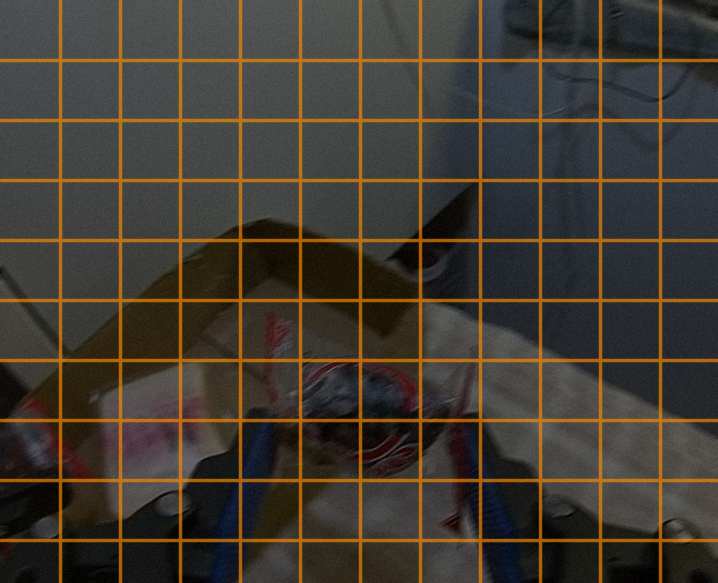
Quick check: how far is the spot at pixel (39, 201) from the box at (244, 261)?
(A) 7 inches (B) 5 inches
A
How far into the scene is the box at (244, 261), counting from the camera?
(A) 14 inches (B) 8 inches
A
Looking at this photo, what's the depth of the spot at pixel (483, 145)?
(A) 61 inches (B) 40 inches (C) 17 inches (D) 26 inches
D
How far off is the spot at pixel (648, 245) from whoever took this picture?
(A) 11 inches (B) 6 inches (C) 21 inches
C
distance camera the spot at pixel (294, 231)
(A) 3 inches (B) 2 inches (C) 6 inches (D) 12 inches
D
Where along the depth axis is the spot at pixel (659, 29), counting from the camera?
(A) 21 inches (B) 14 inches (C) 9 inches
B
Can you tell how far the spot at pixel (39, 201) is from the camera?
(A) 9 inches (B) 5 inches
A
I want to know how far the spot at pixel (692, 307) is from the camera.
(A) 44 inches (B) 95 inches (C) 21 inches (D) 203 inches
C
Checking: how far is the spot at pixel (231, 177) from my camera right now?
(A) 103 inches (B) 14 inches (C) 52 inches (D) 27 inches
B
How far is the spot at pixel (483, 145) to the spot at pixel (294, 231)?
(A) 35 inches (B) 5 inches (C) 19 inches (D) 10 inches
C
